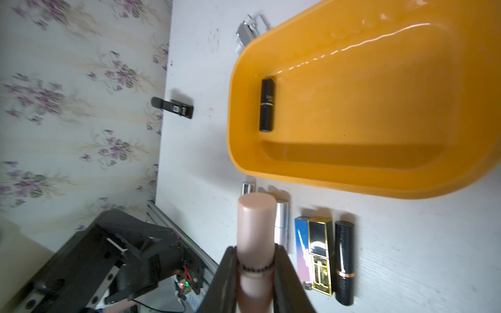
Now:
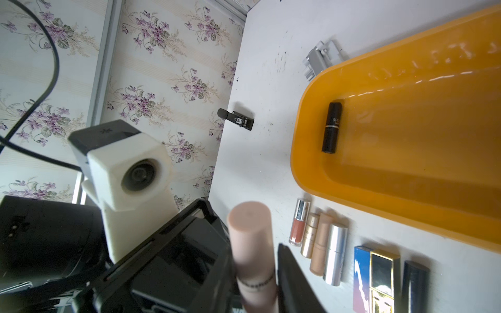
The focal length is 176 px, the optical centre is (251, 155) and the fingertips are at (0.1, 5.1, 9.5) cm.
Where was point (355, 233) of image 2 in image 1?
[294, 205]
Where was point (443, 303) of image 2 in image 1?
[365, 250]
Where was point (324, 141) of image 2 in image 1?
[261, 120]
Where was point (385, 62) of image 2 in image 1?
[304, 32]
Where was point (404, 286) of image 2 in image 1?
[336, 245]
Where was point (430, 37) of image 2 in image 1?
[341, 0]
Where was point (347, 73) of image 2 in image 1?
[273, 46]
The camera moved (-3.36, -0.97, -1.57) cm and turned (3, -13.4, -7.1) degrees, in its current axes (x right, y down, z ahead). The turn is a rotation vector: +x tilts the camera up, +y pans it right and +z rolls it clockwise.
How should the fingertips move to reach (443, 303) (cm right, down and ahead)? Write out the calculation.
Match in image 1: (365, 250)
Lens distortion: small
Without the rotation = (365, 250) rotated by (-3, 13.4, 7.1) degrees = (423, 304)
Parallax in x = 423 - 443 = -20 px
Pixels from centre = 423 - 251 = 172 px
Depth = (focal length * move right - pixels from centre * move ahead) / parallax = (176 * (-3.36) - 172 * (-1.57)) / (-20) = (-591.36 - (-270.04)) / (-20) = -321.32 / (-20) = 16.1 cm
Right of the camera ≈ 17.6 cm
Down from the camera ≈ 12.7 cm
Offset = (right, down, depth) - fingertips = (17.6, 12.7, 16.1) - (0.1, 5.1, 9.5) = (17.5, 7.6, 6.6) cm
Between the fingers? no
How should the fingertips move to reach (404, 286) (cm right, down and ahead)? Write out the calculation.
Match in image 1: (336, 245)
Lens distortion: small
Without the rotation = (336, 245) rotated by (-3, 13.4, 7.1) degrees = (383, 287)
Parallax in x = 383 - 404 = -21 px
Pixels from centre = 383 - 251 = 132 px
Depth = (focal length * move right - pixels from centre * move ahead) / parallax = (176 * (-3.36) - 132 * (-1.57)) / (-21) = (-591.36 - (-207.24)) / (-21) = -384.12 / (-21) = 18.3 cm
Right of the camera ≈ 15.9 cm
Down from the camera ≈ 12.8 cm
Offset = (right, down, depth) - fingertips = (15.9, 12.8, 18.3) - (0.1, 5.1, 9.5) = (15.8, 7.7, 8.8) cm
Between the fingers? no
